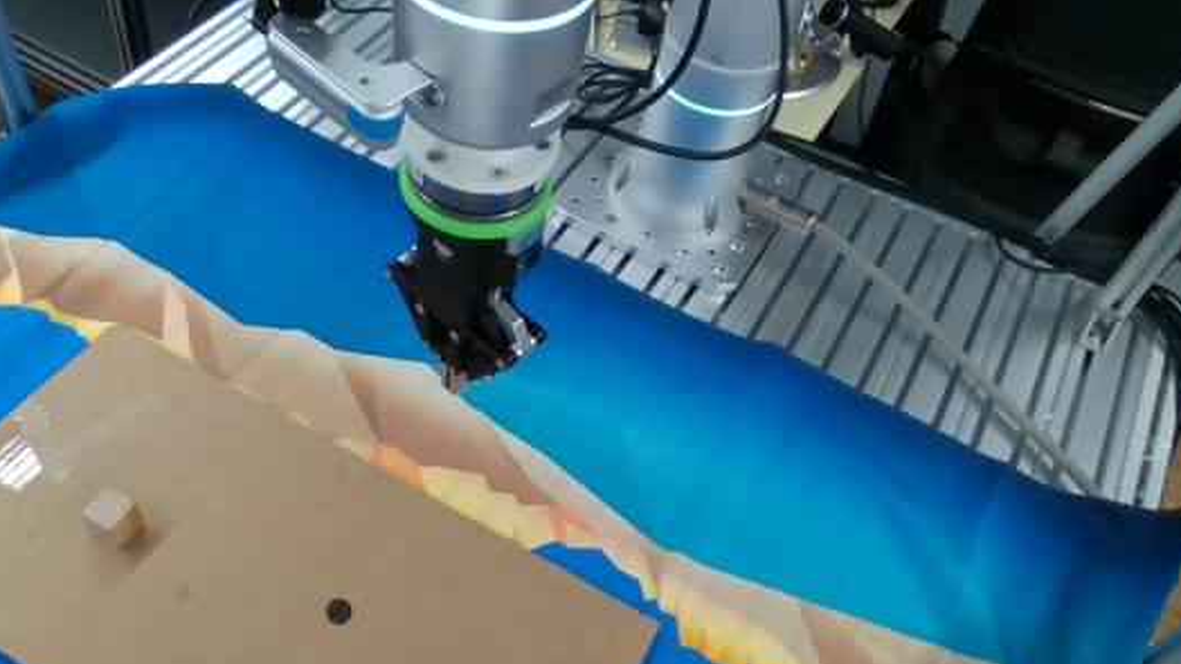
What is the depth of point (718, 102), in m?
1.006
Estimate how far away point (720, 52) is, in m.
0.965
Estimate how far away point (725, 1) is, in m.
0.932
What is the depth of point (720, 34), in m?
0.953
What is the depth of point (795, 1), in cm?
93.2
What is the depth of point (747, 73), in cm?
98.0
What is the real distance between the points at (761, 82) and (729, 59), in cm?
4.7
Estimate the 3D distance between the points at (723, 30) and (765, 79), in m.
0.076
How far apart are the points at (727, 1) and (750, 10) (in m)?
0.022
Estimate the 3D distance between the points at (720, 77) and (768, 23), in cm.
6.7
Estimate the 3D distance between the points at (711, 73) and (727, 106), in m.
0.041
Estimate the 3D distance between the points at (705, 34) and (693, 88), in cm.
5.8
